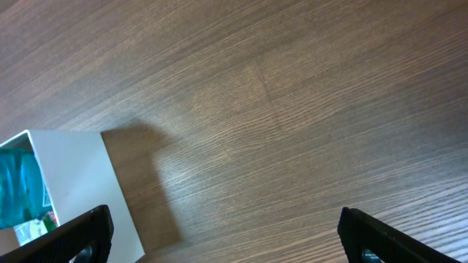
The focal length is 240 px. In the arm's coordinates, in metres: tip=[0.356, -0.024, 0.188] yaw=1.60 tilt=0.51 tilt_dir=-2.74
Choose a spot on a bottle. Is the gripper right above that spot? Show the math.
Bottle: pixel (25, 201)
Going straight down, the gripper lands at: (265, 166)
Offset right in the picture ~ -0.225 m
Offset up in the picture ~ -0.030 m
Picture right, in the arm's axes = (cos(yaw), sin(yaw)) = (cos(1.60), sin(1.60)) = (-0.029, 1.000)
Picture up, in the arm's axes = (-sin(yaw), cos(yaw)) = (-1.000, -0.029)
Move = offset right * picture right + offset up * picture up = -0.225 * (-0.029, 1.000) + (-0.030) * (-1.000, -0.029) = (0.037, -0.224) m
New position = tip + move = (0.356, -0.024) + (0.037, -0.224) = (0.393, -0.248) m
Length of the move = sqrt(0.037**2 + (-0.224)**2) = 0.227 m
Lined up (within 0.02 m)? 0.227 >= 0.02, so no
